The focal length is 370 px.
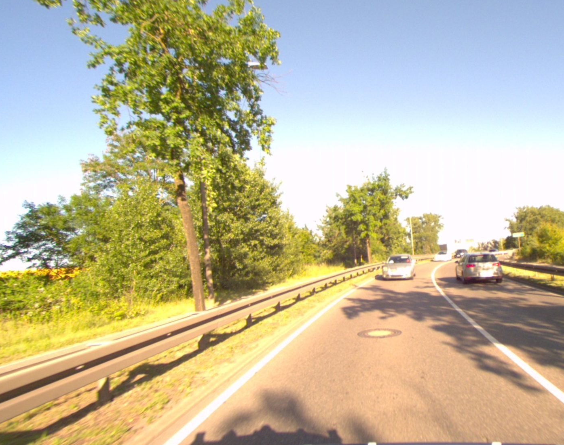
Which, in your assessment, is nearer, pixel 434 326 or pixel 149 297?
pixel 434 326

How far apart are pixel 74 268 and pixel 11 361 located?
17103 mm

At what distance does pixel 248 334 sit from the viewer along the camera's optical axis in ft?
26.4

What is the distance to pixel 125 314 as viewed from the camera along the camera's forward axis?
1217cm

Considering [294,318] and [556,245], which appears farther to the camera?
[556,245]

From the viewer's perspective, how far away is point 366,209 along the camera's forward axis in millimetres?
28239

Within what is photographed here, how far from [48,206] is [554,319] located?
2442 centimetres

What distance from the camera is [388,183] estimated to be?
29.2m

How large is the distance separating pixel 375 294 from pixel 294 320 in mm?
5912

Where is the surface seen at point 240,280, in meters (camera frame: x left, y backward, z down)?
(1.93, -20.69, 3.15)

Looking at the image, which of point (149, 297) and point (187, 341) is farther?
point (149, 297)

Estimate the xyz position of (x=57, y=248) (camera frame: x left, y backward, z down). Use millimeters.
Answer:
(11047, -22550, 1499)

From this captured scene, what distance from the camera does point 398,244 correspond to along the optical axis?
49.4 meters

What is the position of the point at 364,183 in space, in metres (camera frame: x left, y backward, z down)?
(-7.13, -30.28, -3.23)

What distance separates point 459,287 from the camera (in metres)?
15.0

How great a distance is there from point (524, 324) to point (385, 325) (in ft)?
10.4

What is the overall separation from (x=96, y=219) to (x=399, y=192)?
20.6 meters

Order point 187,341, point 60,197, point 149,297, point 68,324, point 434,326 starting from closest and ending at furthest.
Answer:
point 187,341 → point 434,326 → point 68,324 → point 149,297 → point 60,197

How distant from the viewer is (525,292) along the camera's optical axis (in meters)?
11.9

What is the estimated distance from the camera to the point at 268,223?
804 inches

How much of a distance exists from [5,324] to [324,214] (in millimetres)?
43901

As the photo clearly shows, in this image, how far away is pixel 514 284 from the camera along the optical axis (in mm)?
14728

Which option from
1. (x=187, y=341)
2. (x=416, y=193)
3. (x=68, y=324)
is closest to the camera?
(x=187, y=341)
